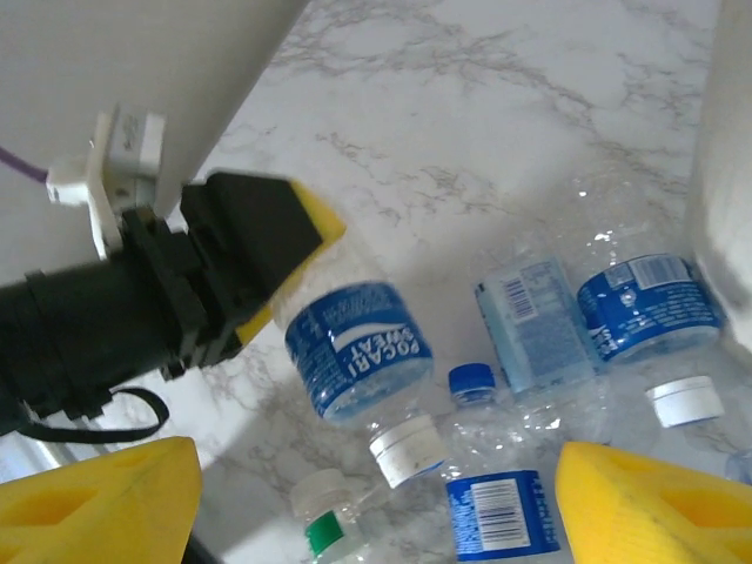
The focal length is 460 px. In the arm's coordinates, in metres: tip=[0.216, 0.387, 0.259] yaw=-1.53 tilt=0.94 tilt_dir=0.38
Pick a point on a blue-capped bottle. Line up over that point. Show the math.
Blue-capped bottle: pixel (499, 494)
Going straight down, the gripper lands at: (524, 489)
Offset right in the image: about -0.012 m
Offset up in the image: about -0.002 m
Image right, in the arm's axes = (cos(yaw), sin(yaw)) = (cos(-1.53), sin(-1.53)) = (0.041, -0.999)
Image up, in the arm's axes = (-sin(yaw), cos(yaw)) = (0.999, 0.041)
Move = offset right * image right + offset up * image up = -0.012 * (0.041, -0.999) + (-0.002) * (0.999, 0.041) = (-0.002, 0.012) m
New position = tip + move = (0.216, 0.387) + (-0.002, 0.012) = (0.214, 0.399) m
Distance to move = sqrt((-0.002)^2 + 0.012^2) = 0.012 m
Lined up before the move (within 0.02 m)? 0.012 < 0.02, so yes
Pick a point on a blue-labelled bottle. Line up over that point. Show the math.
Blue-labelled bottle: pixel (646, 306)
Going straight down, the gripper lands at: (524, 489)
Offset right in the image: about 0.078 m
Offset up in the image: about 0.090 m
Image right, in the arm's axes = (cos(yaw), sin(yaw)) = (cos(-1.53), sin(-1.53)) = (0.041, -0.999)
Image up, in the arm's axes = (-sin(yaw), cos(yaw)) = (0.999, 0.041)
Move = offset right * image right + offset up * image up = 0.078 * (0.041, -0.999) + 0.090 * (0.999, 0.041) = (0.093, -0.074) m
New position = tip + move = (0.216, 0.387) + (0.093, -0.074) = (0.309, 0.313) m
Distance to move = sqrt(0.093^2 + (-0.074)^2) = 0.119 m
Lined up before the move (within 0.02 m)? 0.119 >= 0.02, so no
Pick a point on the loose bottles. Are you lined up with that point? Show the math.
Loose bottles: pixel (529, 341)
Going straight down, the gripper lands at: (524, 489)
Offset right in the image: about 0.014 m
Offset up in the image: about 0.080 m
Image right, in the arm's axes = (cos(yaw), sin(yaw)) = (cos(-1.53), sin(-1.53)) = (0.041, -0.999)
Image up, in the arm's axes = (-sin(yaw), cos(yaw)) = (0.999, 0.041)
Move = offset right * image right + offset up * image up = 0.014 * (0.041, -0.999) + 0.080 * (0.999, 0.041) = (0.080, -0.011) m
New position = tip + move = (0.216, 0.387) + (0.080, -0.011) = (0.296, 0.376) m
Distance to move = sqrt(0.080^2 + (-0.011)^2) = 0.081 m
Lined up (within 0.02 m)? 0.081 >= 0.02, so no
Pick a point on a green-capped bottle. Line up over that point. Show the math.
Green-capped bottle: pixel (320, 535)
Going straight down, the gripper lands at: (524, 489)
Offset right in the image: about -0.132 m
Offset up in the image: about -0.027 m
Image right, in the arm's axes = (cos(yaw), sin(yaw)) = (cos(-1.53), sin(-1.53)) = (0.041, -0.999)
Image up, in the arm's axes = (-sin(yaw), cos(yaw)) = (0.999, 0.041)
Move = offset right * image right + offset up * image up = -0.132 * (0.041, -0.999) + (-0.027) * (0.999, 0.041) = (-0.032, 0.131) m
New position = tip + move = (0.216, 0.387) + (-0.032, 0.131) = (0.184, 0.518) m
Distance to move = sqrt((-0.032)^2 + 0.131^2) = 0.135 m
Lined up before the move (within 0.02 m)? 0.135 >= 0.02, so no
